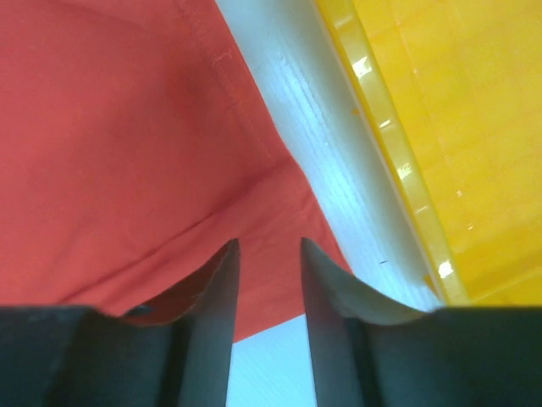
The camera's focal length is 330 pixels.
### Could you work out how far sideways the hand has to go to line up with the yellow tray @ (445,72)? No need to be exact.
Right: 10 cm

### In this wrist-cam shot, is the cloth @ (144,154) on the left or the right side of the fingers?
Left

### Along the gripper's pointing direction, how far is the fingertip plane from the yellow tray? No need to be exact.
9 cm

